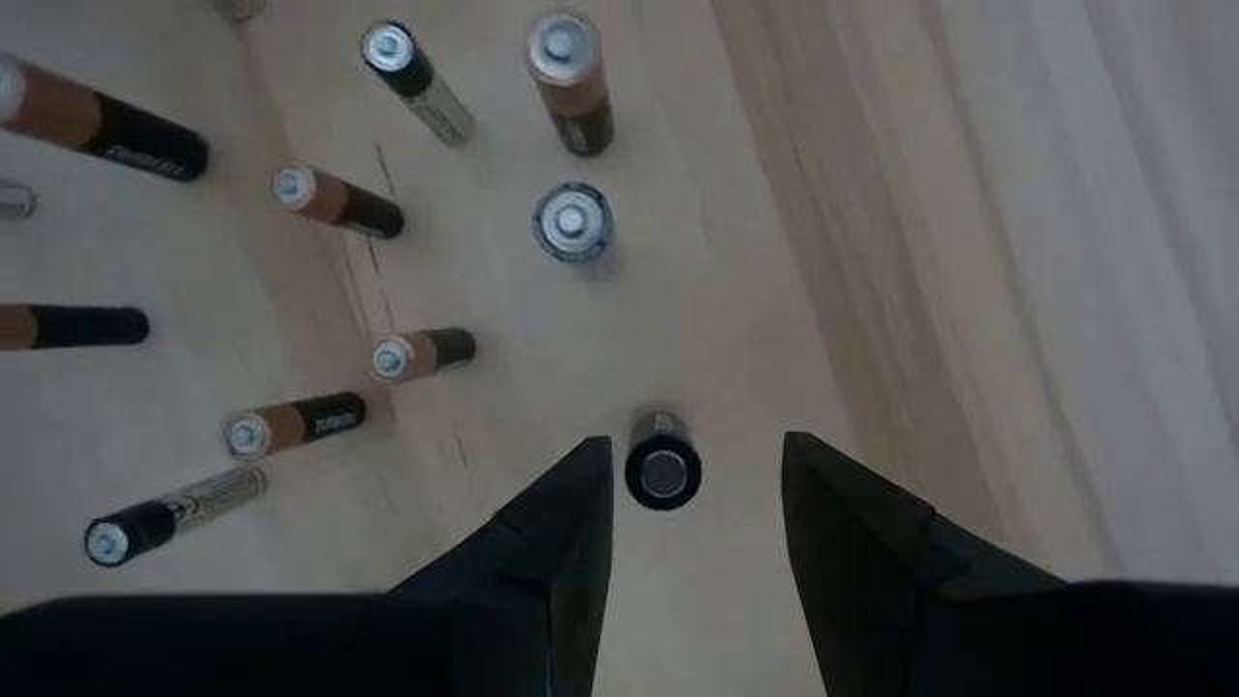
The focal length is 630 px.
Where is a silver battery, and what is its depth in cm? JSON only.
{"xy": [574, 223], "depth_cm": 11.0}
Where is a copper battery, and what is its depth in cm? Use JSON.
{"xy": [562, 41], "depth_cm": 10.8}
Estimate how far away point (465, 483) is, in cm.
16.2
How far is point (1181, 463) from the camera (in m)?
0.156
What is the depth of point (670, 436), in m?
0.111
